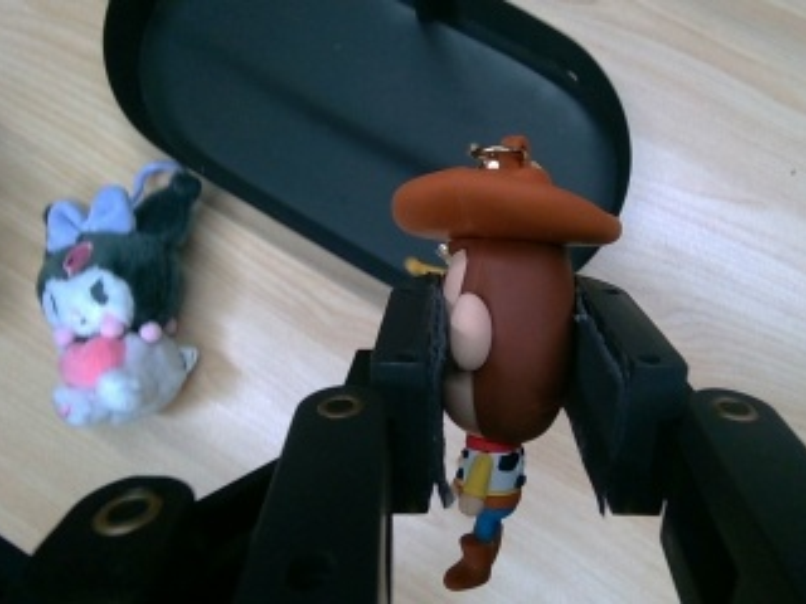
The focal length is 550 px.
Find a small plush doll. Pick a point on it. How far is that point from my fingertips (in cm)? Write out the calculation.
Where the fingertips would meet: at (503, 333), depth ≈ 11.2 cm
Small plush doll: at (109, 275), depth ≈ 25.7 cm
Ahead = object depth - fingertip depth = 25.7 - 11.2 = 14.5 cm
Right of the fingertips ≈ -17.5 cm
Down from the fingertips ≈ -1.9 cm
Straight-line distance = √(ahead² + right² + down²) = √(14.5² + (-17.5)² + (-1.9)²) = 22.8 cm
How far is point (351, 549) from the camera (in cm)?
5.0
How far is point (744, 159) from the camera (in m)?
0.288
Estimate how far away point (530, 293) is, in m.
0.090
